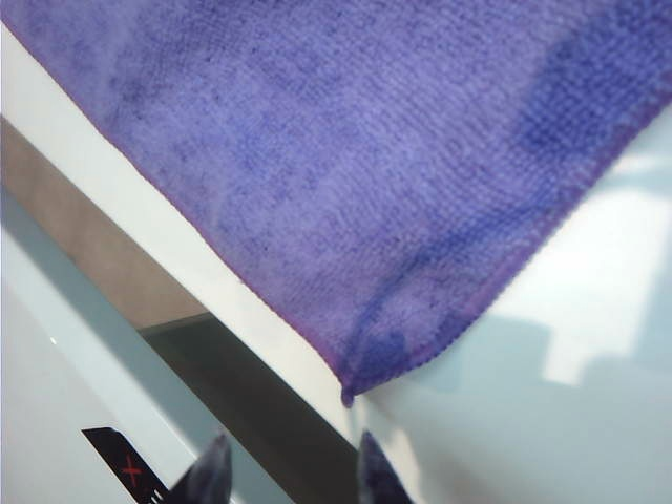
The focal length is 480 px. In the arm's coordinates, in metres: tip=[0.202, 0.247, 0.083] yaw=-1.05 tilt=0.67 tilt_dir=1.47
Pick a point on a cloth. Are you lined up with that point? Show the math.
Cloth: at (376, 158)
Spot straight below the gripper: (400, 360)
Error right in the image ≈ -0.007 m
Error up in the image ≈ 0.056 m
Image right, in the arm's axes = (cos(yaw), sin(yaw)) = (cos(-1.05), sin(-1.05)) = (0.498, -0.867)
Image up, in the arm's axes = (-sin(yaw), cos(yaw)) = (0.867, 0.498)
Move = error right × image right + error up × image up = -0.007 × (0.498, -0.867) + 0.056 × (0.867, 0.498) = (0.045, 0.034) m
Target = tip + move = (0.202, 0.247) + (0.045, 0.034) = (0.247, 0.281) m
Distance to move = √(0.045² + 0.034²) = 0.056 m
Lined up (within 0.02 m)? 0.056 ≥ 0.02, so no
